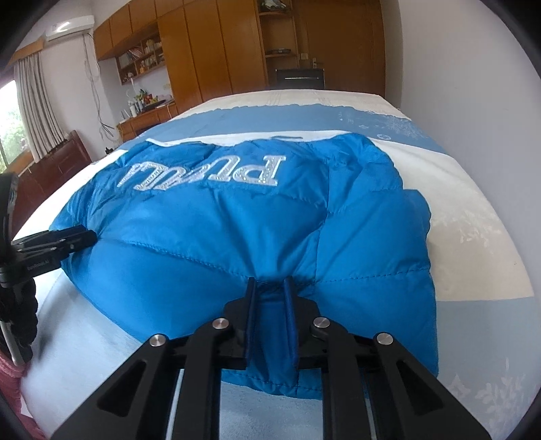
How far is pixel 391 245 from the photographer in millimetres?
108

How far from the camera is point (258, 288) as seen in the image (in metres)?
0.115

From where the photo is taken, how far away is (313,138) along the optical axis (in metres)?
0.339

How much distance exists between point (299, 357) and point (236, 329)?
0.028 metres

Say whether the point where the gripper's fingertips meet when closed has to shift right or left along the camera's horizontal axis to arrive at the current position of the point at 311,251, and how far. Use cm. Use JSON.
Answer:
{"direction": "right", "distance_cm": 2.3}

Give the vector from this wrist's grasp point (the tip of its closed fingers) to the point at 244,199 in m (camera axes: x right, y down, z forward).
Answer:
(-0.020, -0.059, 0.014)

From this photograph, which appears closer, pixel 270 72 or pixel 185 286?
pixel 185 286

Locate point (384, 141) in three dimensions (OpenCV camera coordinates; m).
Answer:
(0.206, -0.164, 0.320)

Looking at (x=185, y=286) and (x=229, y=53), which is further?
(x=229, y=53)

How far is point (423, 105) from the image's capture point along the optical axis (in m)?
1.005

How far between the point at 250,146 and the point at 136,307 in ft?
0.598

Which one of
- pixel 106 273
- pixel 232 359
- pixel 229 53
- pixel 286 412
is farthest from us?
pixel 229 53

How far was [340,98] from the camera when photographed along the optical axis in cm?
67.8

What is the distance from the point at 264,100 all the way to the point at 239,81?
4.407 ft

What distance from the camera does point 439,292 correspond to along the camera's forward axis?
11.8 centimetres

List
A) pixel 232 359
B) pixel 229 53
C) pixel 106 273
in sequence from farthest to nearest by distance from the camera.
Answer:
1. pixel 229 53
2. pixel 106 273
3. pixel 232 359

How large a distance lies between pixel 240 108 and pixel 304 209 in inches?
25.04

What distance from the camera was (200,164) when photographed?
20.4cm

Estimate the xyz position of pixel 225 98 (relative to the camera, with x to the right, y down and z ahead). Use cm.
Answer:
(-24.3, -70.2, 92.6)

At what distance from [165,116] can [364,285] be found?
8.614 feet

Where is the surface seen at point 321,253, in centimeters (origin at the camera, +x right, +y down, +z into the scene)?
(2.9, 1.2, 12.2)

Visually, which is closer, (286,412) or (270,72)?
(286,412)

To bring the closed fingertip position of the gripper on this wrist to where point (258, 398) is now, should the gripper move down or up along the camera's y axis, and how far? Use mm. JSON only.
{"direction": "down", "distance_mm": 63}

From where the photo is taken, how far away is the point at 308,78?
1398mm

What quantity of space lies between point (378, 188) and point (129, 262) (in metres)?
0.191

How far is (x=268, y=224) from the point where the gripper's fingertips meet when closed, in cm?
4.1

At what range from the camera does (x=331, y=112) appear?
48.7 cm
